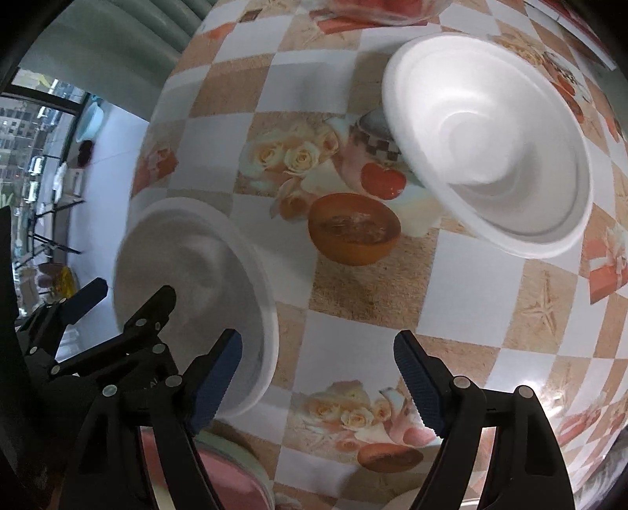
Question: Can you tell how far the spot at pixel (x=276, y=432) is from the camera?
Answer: 0.158 m

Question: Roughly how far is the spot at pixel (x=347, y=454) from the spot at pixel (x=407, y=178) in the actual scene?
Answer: 0.203 m

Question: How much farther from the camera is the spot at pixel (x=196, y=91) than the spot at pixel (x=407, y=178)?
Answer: 0.028 m

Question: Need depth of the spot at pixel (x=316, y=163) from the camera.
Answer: 0.141 m

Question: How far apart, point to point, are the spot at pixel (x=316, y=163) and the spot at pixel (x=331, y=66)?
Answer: 0.084 m

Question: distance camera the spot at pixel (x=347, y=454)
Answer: 0.147 m

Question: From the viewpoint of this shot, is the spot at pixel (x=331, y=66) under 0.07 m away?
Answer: no

